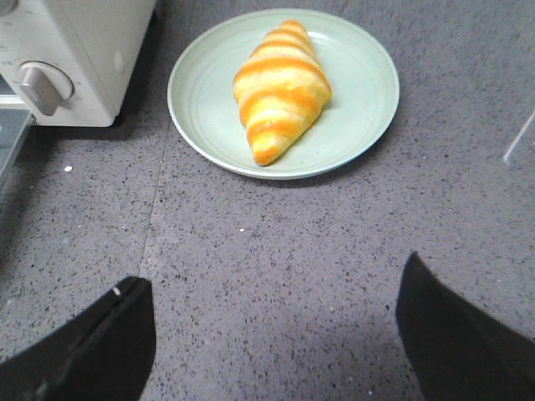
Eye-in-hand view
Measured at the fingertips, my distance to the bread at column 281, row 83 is 9.4 in.
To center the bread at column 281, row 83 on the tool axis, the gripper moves 0.3 in to the right and 1.4 in up.
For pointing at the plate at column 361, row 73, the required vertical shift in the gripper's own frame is up.
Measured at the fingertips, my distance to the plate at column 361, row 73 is 12.1 in.
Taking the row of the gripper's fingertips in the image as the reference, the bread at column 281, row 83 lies above it.
